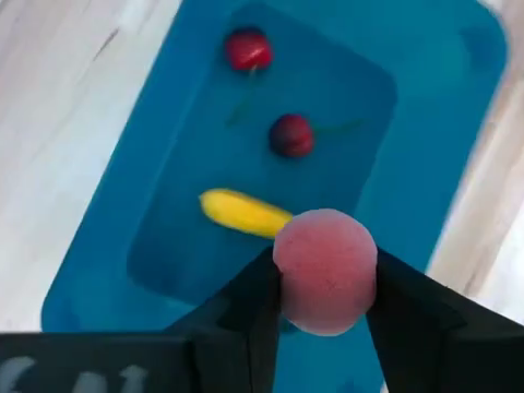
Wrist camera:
Query: need width of the red berry seen at <248, 49>
[cm] Just the number.
Result: 2.2
Query: need width of the round pink fruit seen at <324, 271>
[cm] Just the number.
Result: 2.4
Query: Which sits closer to the camera, the tupperware seen at <431, 143> or the round pink fruit seen at <324, 271>, in this frame?
Result: round pink fruit
Query: how far away is the red berry seen at <248, 49> from the tupperware seen at <431, 143>
[cm] Just the number.
Result: 9.9
Query: Taking depth into account, what's the distance between the round pink fruit seen at <324, 271> and the dark red cherry seen at <292, 135>? [cm] Just the number.
Result: 10.4
